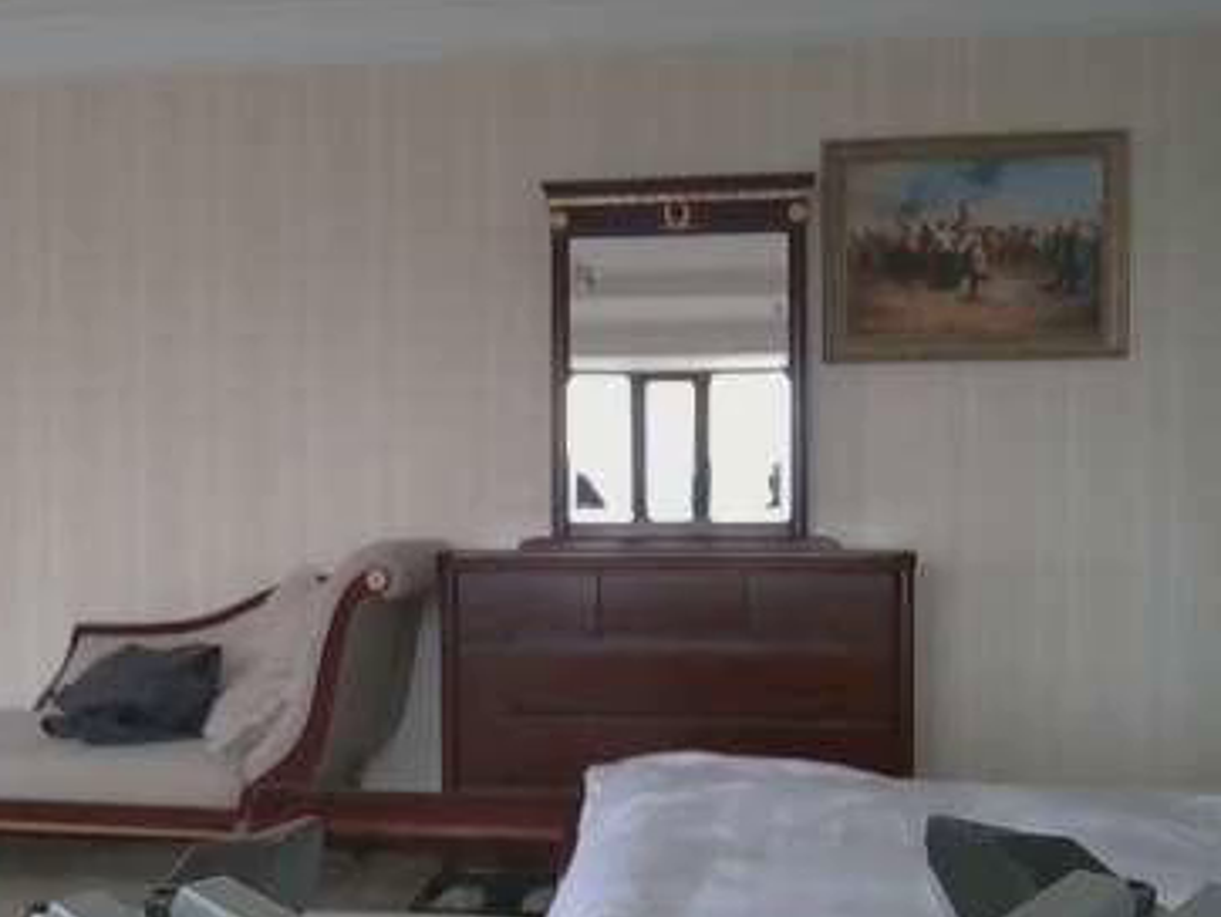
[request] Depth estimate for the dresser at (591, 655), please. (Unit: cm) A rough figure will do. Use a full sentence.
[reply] Seen from the camera, the dresser at (591, 655) lies at a depth of 328 centimetres.
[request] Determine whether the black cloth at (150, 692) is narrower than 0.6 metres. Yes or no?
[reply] Yes.
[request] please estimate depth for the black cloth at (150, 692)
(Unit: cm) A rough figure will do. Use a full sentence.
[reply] Looking through the camera, the black cloth at (150, 692) is about 335 centimetres away.
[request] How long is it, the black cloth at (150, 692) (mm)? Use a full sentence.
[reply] The physical length of the black cloth at (150, 692) comes to roughly 420 millimetres.
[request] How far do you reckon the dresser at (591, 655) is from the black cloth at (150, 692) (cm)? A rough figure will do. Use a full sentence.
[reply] A string stretched from the dresser at (591, 655) to the black cloth at (150, 692) would measure 112 centimetres.
